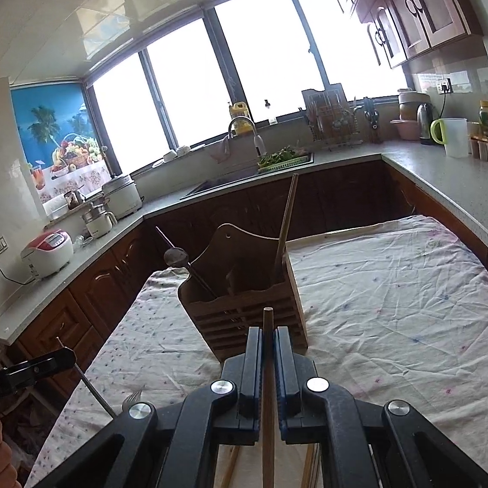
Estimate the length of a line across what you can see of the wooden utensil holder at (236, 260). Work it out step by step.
Actual span: about 15.1 cm
Edges: (179, 298), (294, 283)
Span in pixels = sqrt((294 - 179)^2 + (298 - 283)^2) = 116 px
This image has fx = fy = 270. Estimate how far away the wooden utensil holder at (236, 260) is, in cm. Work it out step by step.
Depth = focal length * actual span / span in pixels = 270 * 15.1 / 116 = 35.1 cm
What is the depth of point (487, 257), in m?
0.383
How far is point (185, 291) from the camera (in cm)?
34.5
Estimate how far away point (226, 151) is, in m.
1.769
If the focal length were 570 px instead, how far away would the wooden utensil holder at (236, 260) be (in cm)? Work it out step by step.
Depth = focal length * actual span / span in pixels = 570 * 15.1 / 116 = 74.2 cm
